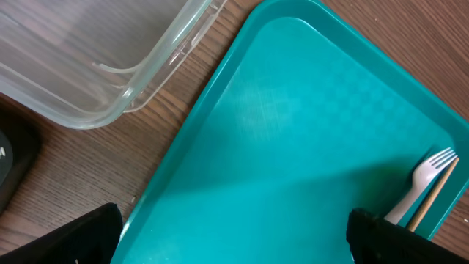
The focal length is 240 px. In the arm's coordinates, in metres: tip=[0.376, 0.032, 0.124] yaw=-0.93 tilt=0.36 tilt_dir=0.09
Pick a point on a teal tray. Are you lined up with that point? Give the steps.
Teal tray: at (315, 124)
Going straight down, the gripper lands at: (207, 148)
Error right in the image ≈ 0.106 m
Error up in the image ≈ 0.020 m
Image right, in the arm's axes = (cos(yaw), sin(yaw)) = (cos(-0.93), sin(-0.93)) = (0.598, -0.802)
Image up, in the arm's axes = (-sin(yaw), cos(yaw)) = (0.802, 0.598)
Move = error right × image right + error up × image up = 0.106 × (0.598, -0.802) + 0.020 × (0.802, 0.598) = (0.079, -0.073) m
Target = tip + move = (0.376, 0.032) + (0.079, -0.073) = (0.455, -0.041) m
Length of the move = √(0.079² + (-0.073)²) = 0.108 m
Lined up (within 0.02 m)? 0.108 ≥ 0.02, so no
